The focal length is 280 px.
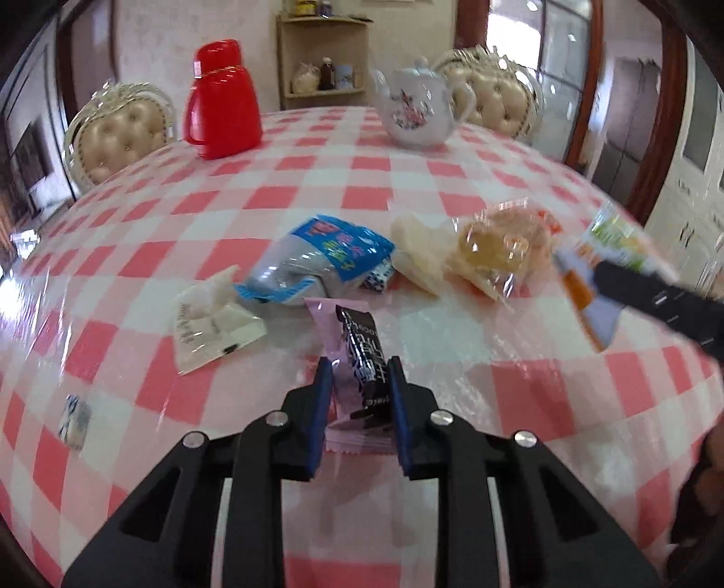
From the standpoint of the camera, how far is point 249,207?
0.917ft

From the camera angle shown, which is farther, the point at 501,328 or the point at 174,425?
the point at 501,328

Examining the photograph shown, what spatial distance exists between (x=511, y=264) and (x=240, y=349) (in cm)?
18.0

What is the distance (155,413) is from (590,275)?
0.247 metres

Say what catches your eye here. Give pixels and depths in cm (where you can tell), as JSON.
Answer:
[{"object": "blue-and-white packet", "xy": [317, 263], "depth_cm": 15.7}, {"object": "white sachet", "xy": [213, 326], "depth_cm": 15.0}, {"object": "small wrapped sweet", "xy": [75, 421]}, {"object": "yellow-and-orange packet", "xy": [584, 281], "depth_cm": 10.1}, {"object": "checked tablecloth", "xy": [272, 195], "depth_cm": 29.9}, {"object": "clear-wrapped bun", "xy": [498, 249]}]

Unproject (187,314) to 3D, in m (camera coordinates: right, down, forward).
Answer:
(-0.109, 0.011, 0.151)

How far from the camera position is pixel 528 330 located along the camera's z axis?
172 millimetres

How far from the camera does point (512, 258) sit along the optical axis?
6.34 inches

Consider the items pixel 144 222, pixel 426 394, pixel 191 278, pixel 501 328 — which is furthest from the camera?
pixel 144 222

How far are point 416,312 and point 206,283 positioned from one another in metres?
0.148

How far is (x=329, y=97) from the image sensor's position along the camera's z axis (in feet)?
3.241

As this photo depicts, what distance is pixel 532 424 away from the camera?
0.415ft

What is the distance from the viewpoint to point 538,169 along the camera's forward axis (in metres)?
0.430

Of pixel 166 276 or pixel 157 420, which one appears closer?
pixel 157 420

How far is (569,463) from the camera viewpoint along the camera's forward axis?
4.14 inches

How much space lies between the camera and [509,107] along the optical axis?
33.50 inches

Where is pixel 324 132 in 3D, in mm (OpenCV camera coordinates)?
(-76, -341, 500)

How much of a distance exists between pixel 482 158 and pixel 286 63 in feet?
3.183
